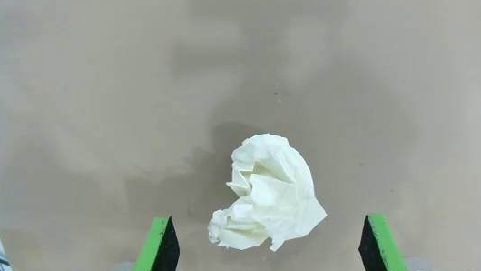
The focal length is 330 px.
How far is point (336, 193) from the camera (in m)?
0.178
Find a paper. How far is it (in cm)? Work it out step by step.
Pixel: (277, 206)
Opposite edges: (259, 244), (291, 148)
Size in the image = √((291 - 259)² + (244 - 148)²) = 101 px
Actual size ≈ 4.7 cm
Depth = focal length × actual size / size in the image = 330 × 4.7 / 101 = 15.4 cm
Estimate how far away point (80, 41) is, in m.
0.151
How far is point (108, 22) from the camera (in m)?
0.150
